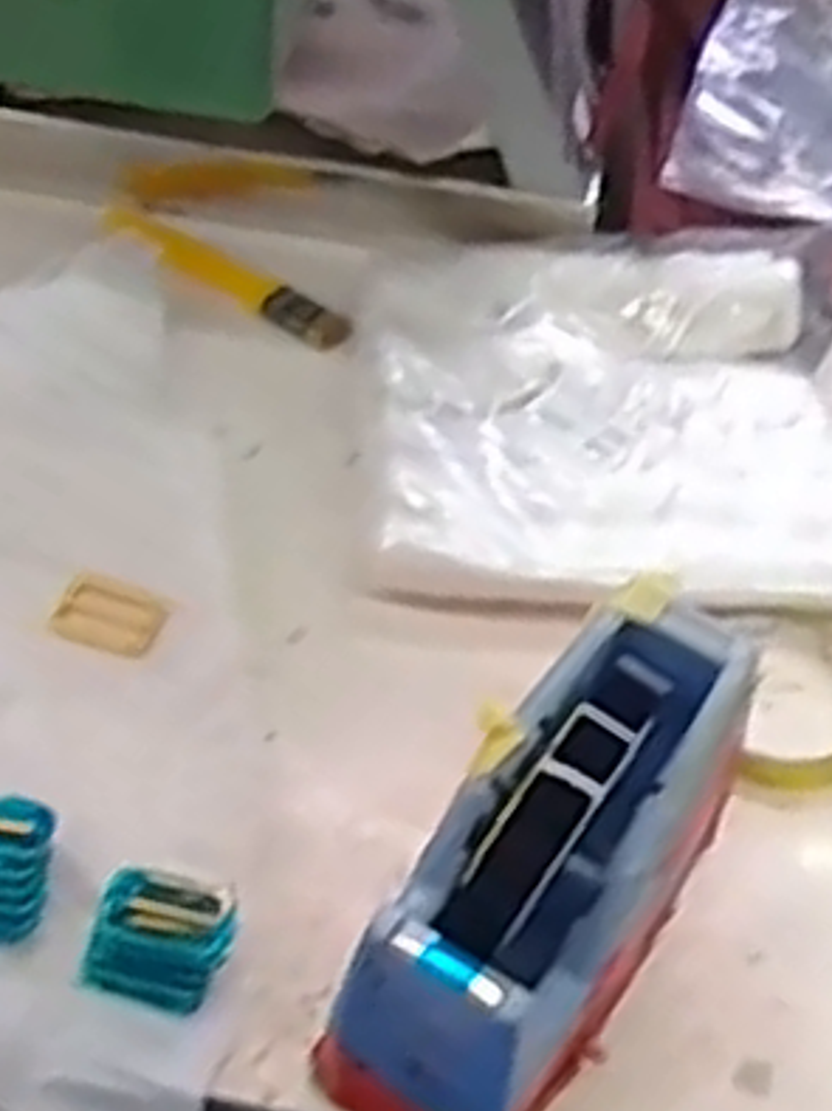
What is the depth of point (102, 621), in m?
0.725
